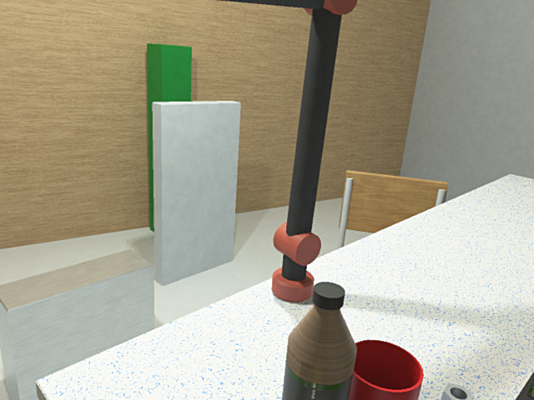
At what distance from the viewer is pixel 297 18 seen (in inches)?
132.80

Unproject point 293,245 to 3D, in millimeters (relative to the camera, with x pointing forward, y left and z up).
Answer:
(712, -45, -77)

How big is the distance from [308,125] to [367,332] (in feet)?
1.133

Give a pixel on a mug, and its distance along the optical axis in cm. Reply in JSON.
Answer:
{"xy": [385, 372], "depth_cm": 53.9}

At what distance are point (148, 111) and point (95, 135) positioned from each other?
38.2 centimetres

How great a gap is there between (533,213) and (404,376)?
1079mm

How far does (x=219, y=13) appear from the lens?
3.016 meters

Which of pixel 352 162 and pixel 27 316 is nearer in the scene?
pixel 27 316

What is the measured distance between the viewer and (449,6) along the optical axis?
13.031ft

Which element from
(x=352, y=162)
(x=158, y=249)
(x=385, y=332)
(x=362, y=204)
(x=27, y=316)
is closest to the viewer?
(x=385, y=332)

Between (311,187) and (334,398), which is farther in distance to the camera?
(311,187)

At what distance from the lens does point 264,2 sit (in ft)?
1.828

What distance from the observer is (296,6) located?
0.592m

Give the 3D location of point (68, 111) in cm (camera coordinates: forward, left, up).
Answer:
(267.3, 126.7, 56.6)

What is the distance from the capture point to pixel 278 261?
2.826 m

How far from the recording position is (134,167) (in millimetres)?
3018

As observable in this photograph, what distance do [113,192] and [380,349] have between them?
2.762m

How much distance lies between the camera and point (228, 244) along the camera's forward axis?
270.9 cm
